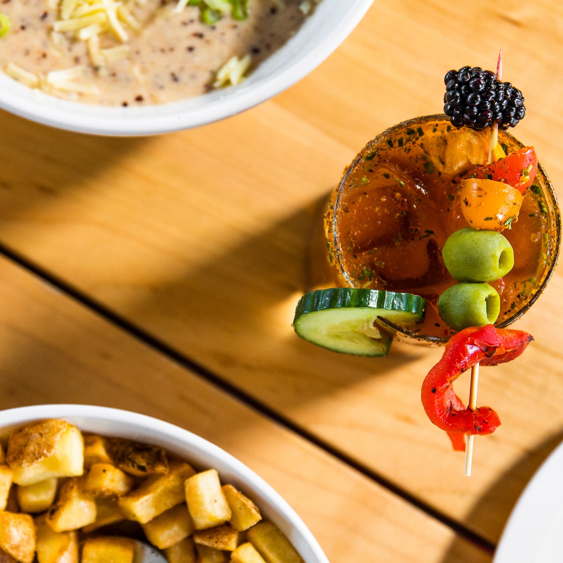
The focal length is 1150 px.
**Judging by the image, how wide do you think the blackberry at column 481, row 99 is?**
~19 mm.

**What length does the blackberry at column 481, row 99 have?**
~27 mm.

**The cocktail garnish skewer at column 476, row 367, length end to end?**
~145 mm.

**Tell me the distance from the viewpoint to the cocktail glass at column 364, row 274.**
~402 mm.

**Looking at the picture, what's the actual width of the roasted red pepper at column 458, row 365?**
~26 mm.

